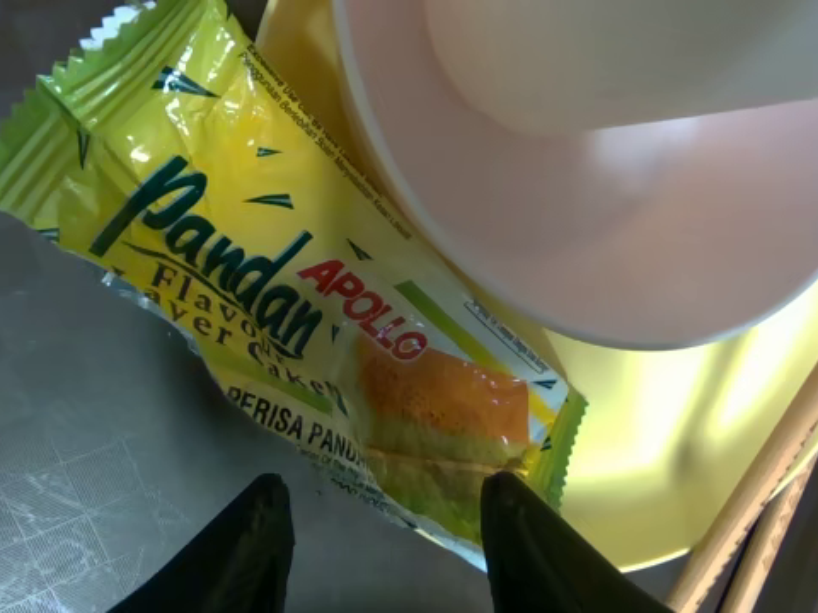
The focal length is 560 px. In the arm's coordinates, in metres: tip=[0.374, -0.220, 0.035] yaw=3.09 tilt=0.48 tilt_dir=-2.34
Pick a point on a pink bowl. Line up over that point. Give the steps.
Pink bowl: pixel (633, 189)
Where the gripper would land: (364, 487)
Error right in the picture ~ 0.074 m
Error up in the picture ~ 0.059 m
Picture right, in the arm's axes = (cos(yaw), sin(yaw)) = (cos(3.09), sin(3.09)) = (-0.999, 0.052)
Picture up, in the arm's axes = (-sin(yaw), cos(yaw)) = (-0.052, -0.999)
Move = error right * picture right + error up * picture up = 0.074 * (-0.999, 0.052) + 0.059 * (-0.052, -0.999) = (-0.077, -0.055) m
New position = tip + move = (0.374, -0.220) + (-0.077, -0.055) = (0.297, -0.275) m
Distance to move = sqrt((-0.077)**2 + (-0.055)**2) = 0.095 m
Already lined up (within 0.02 m)? 0.095 >= 0.02, so no
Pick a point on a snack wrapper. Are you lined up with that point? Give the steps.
Snack wrapper: pixel (276, 324)
Where the gripper would land: (364, 487)
Error right in the picture ~ -0.016 m
Error up in the picture ~ 0.030 m
Picture right, in the arm's axes = (cos(yaw), sin(yaw)) = (cos(3.09), sin(3.09)) = (-0.999, 0.052)
Picture up, in the arm's axes = (-sin(yaw), cos(yaw)) = (-0.052, -0.999)
Move = error right * picture right + error up * picture up = -0.016 * (-0.999, 0.052) + 0.030 * (-0.052, -0.999) = (0.014, -0.031) m
New position = tip + move = (0.374, -0.220) + (0.014, -0.031) = (0.388, -0.251) m
Distance to move = sqrt(0.014**2 + (-0.031)**2) = 0.034 m
Lined up (within 0.02 m)? 0.034 >= 0.02, so no
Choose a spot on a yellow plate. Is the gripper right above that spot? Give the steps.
Yellow plate: pixel (752, 428)
Where the gripper would land: (364, 487)
Error right in the picture ~ 0.120 m
Error up in the picture ~ -0.006 m, after correcting for the viewing angle (in raw pixels, the point is above the landing spot)
Picture right, in the arm's axes = (cos(yaw), sin(yaw)) = (cos(3.09), sin(3.09)) = (-0.999, 0.052)
Picture up, in the arm's axes = (-sin(yaw), cos(yaw)) = (-0.052, -0.999)
Move = error right * picture right + error up * picture up = 0.120 * (-0.999, 0.052) + (-0.006) * (-0.052, -0.999) = (-0.120, 0.012) m
New position = tip + move = (0.374, -0.220) + (-0.120, 0.012) = (0.254, -0.208) m
Distance to move = sqrt((-0.120)**2 + 0.012**2) = 0.121 m
Lined up (within 0.02 m)? 0.121 >= 0.02, so no
